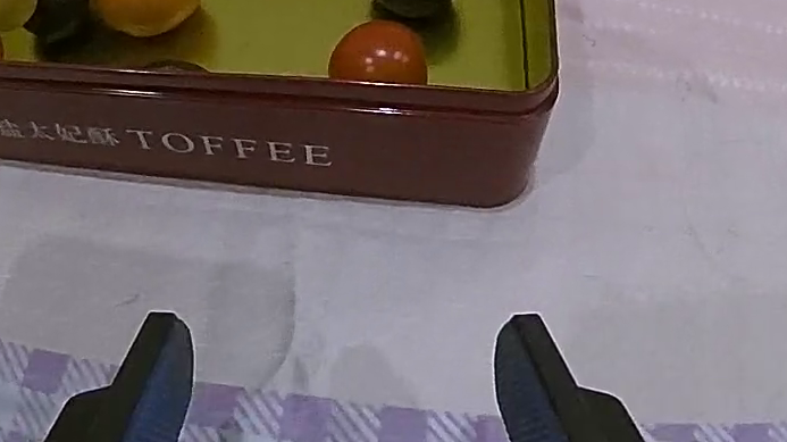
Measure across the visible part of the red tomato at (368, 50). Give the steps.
Physical size ~ 2.8 cm
Edges: (334, 49), (423, 53)
Size in pixels = sqrt((423 - 334)**2 + (53 - 49)**2) = 89 px
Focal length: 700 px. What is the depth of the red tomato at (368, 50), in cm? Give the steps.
Distance from the camera = focal length * physical size / size in pixels = 700 * 2.8 / 89 = 22.0 cm
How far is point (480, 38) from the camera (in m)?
0.252
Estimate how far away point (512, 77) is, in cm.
24.0
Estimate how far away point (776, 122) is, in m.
0.226
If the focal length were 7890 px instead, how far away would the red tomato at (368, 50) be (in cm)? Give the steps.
Distance from the camera = focal length * physical size / size in pixels = 7890 * 2.8 / 89 = 248.2 cm
